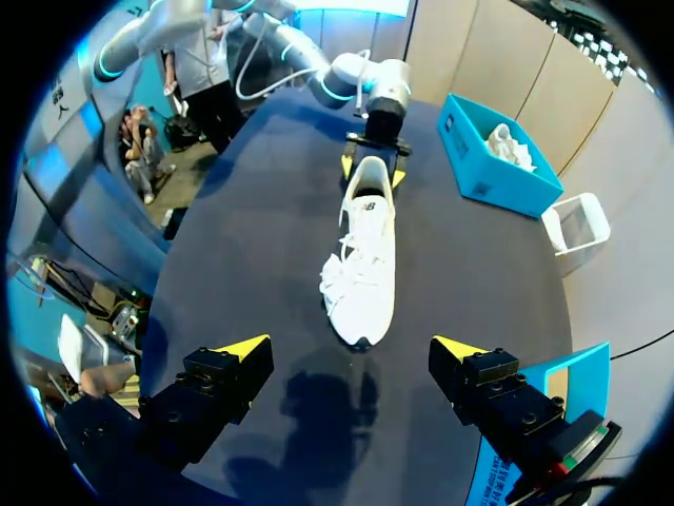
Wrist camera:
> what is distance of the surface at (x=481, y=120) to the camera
roughly 57.9 cm
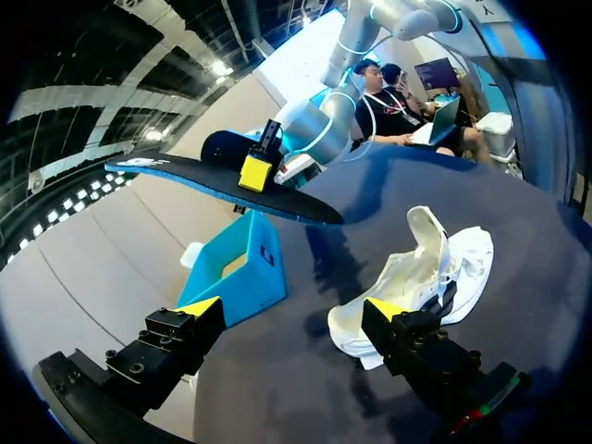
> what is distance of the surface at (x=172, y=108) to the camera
roughly 419.4 cm
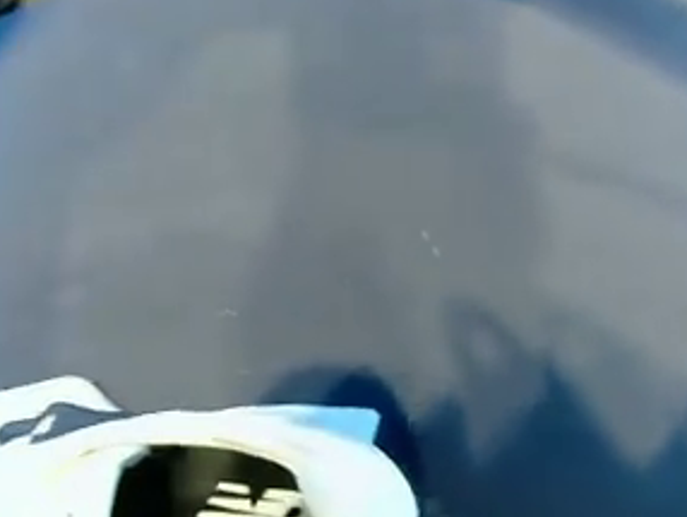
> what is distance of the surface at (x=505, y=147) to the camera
roughly 26.8 cm
